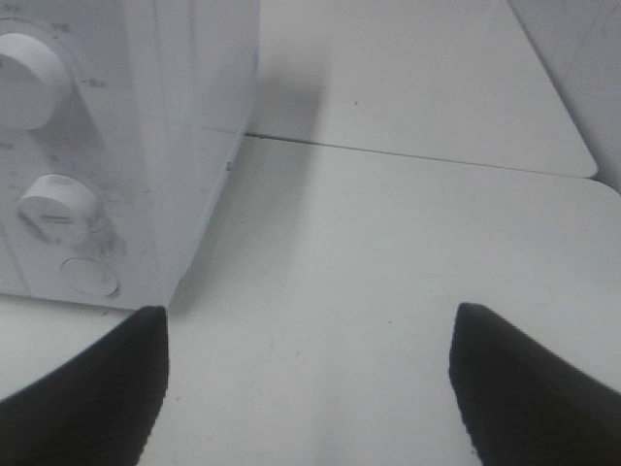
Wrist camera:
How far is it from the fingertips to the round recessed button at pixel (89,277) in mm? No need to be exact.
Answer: 233
